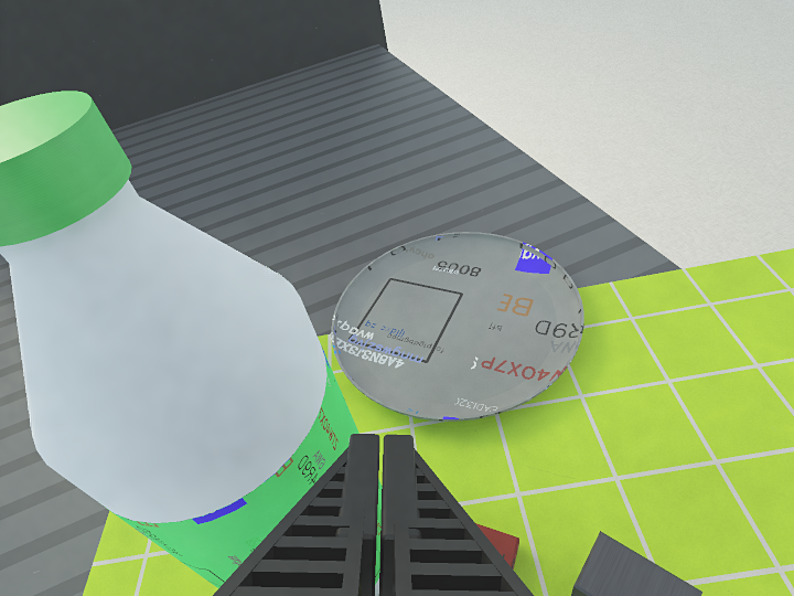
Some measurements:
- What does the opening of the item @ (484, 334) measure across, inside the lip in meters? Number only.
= 0.143
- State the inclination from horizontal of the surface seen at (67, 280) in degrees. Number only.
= 61
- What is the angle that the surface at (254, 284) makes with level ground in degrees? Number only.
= 62
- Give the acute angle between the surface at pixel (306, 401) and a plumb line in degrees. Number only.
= 0
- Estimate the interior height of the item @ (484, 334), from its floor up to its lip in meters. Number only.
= 0.008
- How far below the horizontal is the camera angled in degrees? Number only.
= 44
